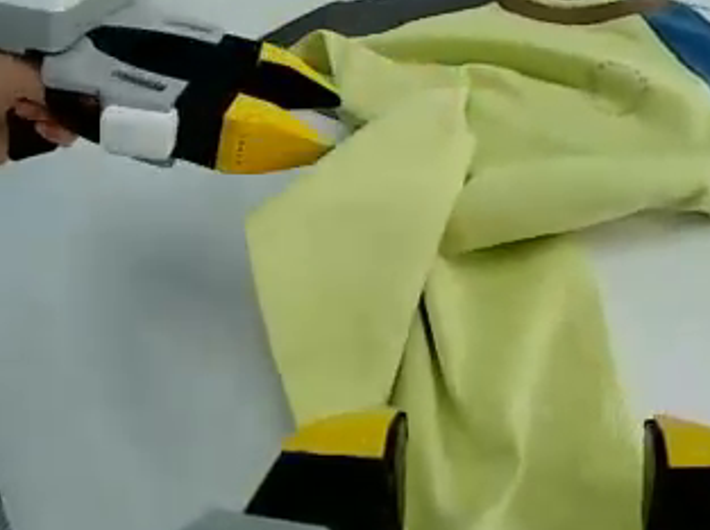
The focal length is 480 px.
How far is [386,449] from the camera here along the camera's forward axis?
0.10m

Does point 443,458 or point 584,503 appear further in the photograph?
point 443,458

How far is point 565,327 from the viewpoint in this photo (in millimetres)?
155

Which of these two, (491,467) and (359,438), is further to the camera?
(491,467)

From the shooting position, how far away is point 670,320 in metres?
0.14

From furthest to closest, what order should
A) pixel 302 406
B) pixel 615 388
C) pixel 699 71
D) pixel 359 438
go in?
pixel 699 71, pixel 302 406, pixel 615 388, pixel 359 438

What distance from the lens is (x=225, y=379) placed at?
0.20 m

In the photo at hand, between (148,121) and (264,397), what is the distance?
0.374ft

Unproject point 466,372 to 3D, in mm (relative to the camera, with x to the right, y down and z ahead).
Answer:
(37, 38, 160)

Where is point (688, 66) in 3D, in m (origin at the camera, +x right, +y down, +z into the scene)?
(0.185, -0.113, 0.206)

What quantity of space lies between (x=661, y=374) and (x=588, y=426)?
0.104 feet

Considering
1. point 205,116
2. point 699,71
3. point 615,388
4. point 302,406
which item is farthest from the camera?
point 699,71

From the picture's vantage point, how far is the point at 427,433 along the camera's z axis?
0.15m

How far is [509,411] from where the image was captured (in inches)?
5.78

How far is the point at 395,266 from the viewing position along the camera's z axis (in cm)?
16.8

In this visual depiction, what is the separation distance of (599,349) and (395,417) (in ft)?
0.27

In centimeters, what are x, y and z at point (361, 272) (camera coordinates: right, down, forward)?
(0.2, 0.3, 16.9)

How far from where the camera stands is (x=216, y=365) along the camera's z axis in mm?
207

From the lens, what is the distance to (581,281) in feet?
0.53

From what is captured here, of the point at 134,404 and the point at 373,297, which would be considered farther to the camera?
the point at 134,404

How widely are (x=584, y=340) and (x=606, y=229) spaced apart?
52 mm

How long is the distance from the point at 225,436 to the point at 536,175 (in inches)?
6.46

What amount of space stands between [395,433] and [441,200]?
98mm
